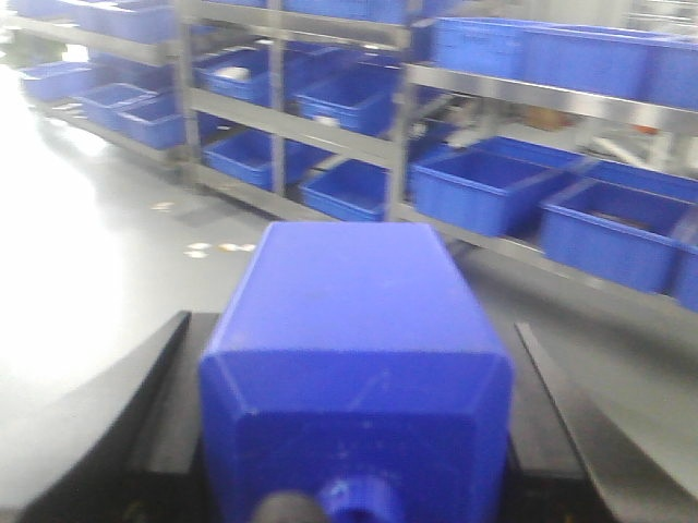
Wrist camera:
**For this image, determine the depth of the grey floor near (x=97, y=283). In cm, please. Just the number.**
221.3

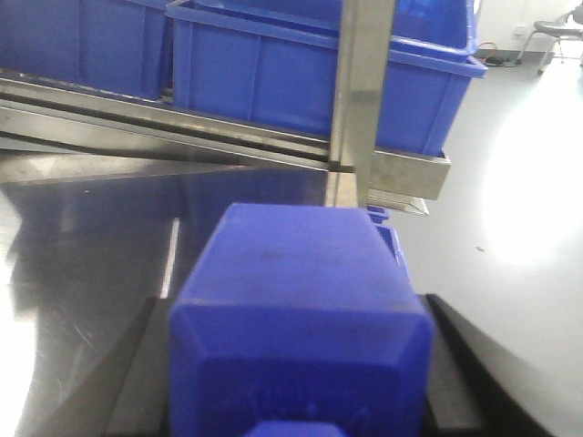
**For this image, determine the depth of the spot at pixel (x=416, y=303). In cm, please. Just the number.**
7.5

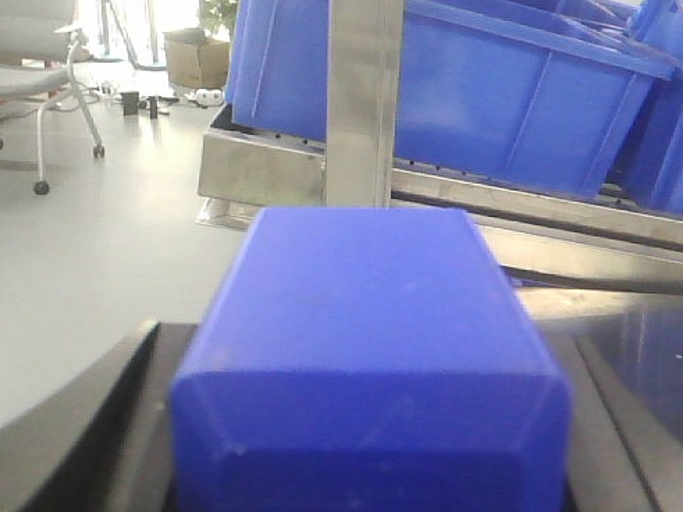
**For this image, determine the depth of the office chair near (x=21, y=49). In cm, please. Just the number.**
269.7

